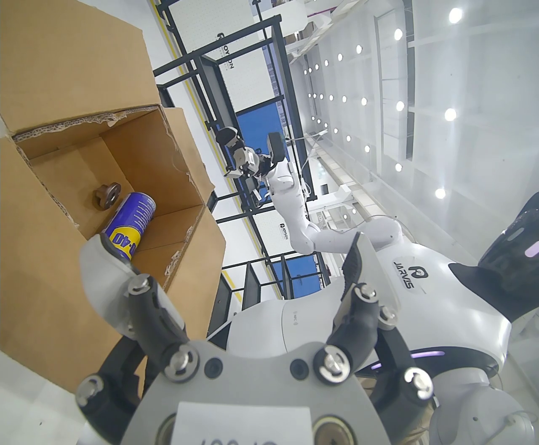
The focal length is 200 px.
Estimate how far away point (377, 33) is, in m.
4.001
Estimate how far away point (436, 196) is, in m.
4.256
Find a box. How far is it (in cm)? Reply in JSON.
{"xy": [83, 115], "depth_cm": 21.2}
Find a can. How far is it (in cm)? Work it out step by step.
Location: (129, 221)
Endpoints: (114, 215), (144, 230)
Apparent size = sqrt((144 - 114)^2 + (230 - 215)^2) = 34 px
Real size: about 6.0 cm
Depth = focal length * real size / apparent size = 200 * 6.0 / 34 = 35.3 cm
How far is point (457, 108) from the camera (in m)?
3.340
